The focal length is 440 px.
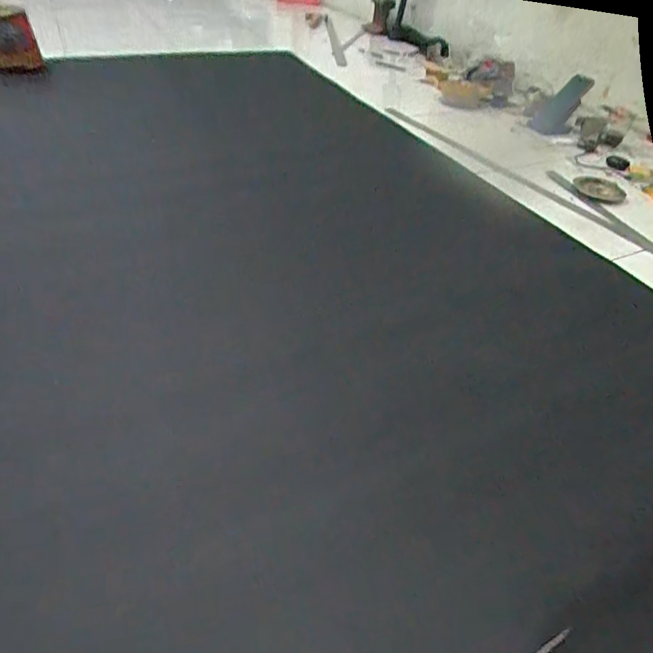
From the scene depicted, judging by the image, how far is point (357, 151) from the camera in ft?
3.430

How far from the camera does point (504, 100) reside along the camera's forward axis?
149.5 centimetres

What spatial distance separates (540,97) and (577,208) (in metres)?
0.649

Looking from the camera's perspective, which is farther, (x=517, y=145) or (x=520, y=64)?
(x=520, y=64)

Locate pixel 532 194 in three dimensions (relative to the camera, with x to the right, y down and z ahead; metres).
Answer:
(0.468, -0.300, 1.013)

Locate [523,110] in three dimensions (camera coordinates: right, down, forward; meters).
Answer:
(0.646, -0.708, 1.455)

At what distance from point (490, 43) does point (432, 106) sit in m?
0.329

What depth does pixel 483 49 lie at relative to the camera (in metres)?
1.582

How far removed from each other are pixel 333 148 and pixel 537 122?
2.165 ft

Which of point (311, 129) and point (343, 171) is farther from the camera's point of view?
point (343, 171)

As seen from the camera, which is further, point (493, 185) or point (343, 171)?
point (343, 171)

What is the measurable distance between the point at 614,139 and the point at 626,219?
0.394 metres

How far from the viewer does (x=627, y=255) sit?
849 mm

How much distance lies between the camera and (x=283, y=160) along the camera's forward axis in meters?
1.120

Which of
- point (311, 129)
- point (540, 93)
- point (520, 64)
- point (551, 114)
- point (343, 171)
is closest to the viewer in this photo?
point (311, 129)

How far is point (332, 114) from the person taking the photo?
1.008 metres

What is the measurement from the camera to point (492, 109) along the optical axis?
1524 mm

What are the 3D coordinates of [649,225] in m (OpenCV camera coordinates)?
(0.706, -0.220, 0.974)

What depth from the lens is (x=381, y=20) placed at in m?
2.072

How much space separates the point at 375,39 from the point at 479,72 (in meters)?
0.655

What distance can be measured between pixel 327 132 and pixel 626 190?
2.330 feet

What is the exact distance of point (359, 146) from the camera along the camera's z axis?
3.365 ft

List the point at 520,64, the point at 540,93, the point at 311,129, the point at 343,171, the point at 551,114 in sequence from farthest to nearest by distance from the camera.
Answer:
the point at 520,64
the point at 540,93
the point at 551,114
the point at 343,171
the point at 311,129
